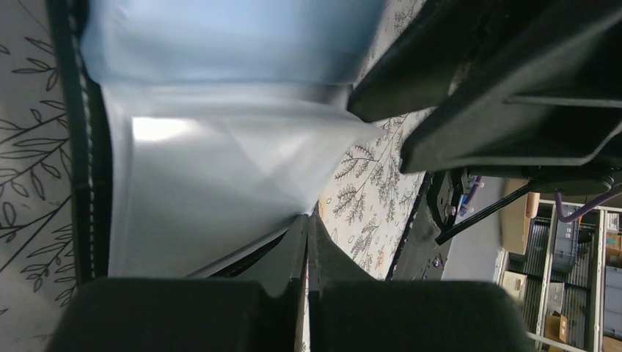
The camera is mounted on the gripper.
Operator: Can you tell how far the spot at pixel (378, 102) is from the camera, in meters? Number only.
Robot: 0.115
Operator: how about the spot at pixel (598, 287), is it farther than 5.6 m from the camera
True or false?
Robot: False.
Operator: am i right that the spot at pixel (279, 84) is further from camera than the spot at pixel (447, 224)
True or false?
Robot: False.
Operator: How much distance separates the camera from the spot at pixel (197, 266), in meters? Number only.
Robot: 0.116
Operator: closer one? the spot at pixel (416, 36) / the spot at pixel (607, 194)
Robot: spot at pixel (416, 36)
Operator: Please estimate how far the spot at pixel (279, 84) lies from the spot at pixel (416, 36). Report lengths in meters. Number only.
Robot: 0.056
